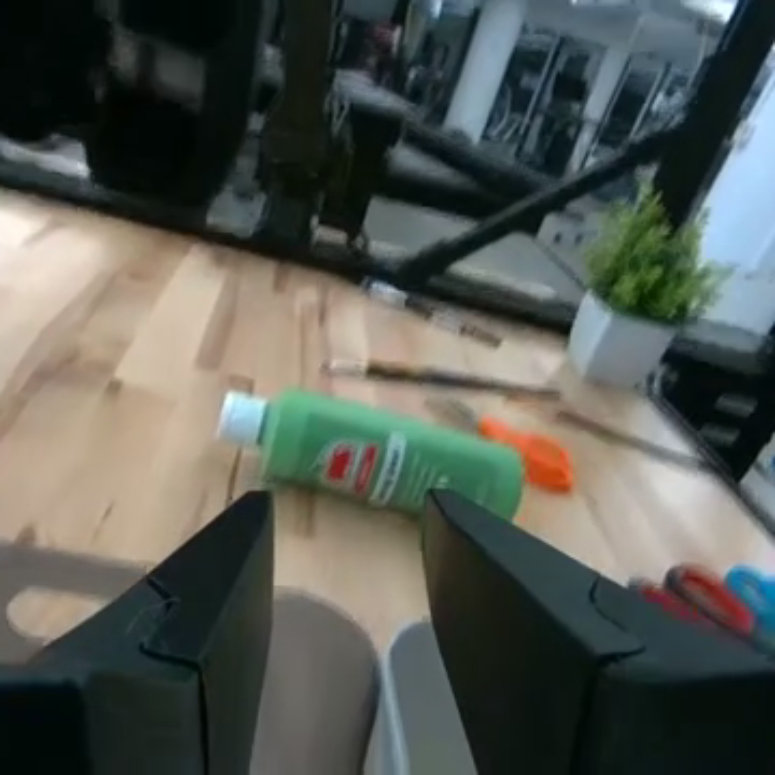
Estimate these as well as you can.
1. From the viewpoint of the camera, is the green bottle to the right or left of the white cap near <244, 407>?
right
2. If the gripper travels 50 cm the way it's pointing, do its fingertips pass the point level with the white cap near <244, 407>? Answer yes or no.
Yes.
